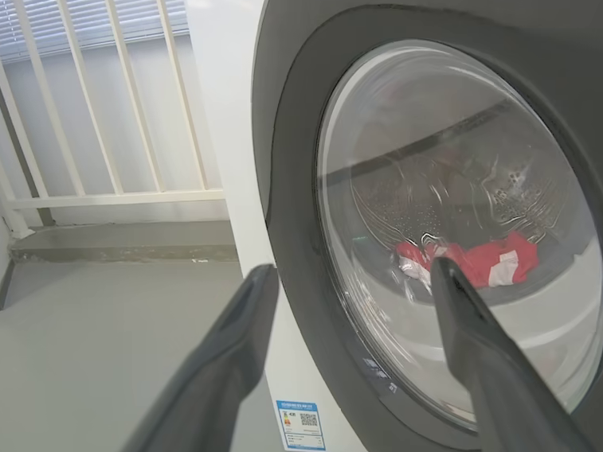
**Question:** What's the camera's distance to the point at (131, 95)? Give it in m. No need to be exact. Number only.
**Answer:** 1.2

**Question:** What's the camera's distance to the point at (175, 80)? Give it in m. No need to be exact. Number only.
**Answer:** 1.2

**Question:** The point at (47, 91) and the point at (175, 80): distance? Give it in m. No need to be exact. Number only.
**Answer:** 0.5

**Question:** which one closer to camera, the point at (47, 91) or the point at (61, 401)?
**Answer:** point at (61, 401)

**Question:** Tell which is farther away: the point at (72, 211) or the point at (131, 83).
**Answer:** point at (72, 211)

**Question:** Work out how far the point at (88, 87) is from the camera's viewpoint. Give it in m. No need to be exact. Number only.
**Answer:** 1.3

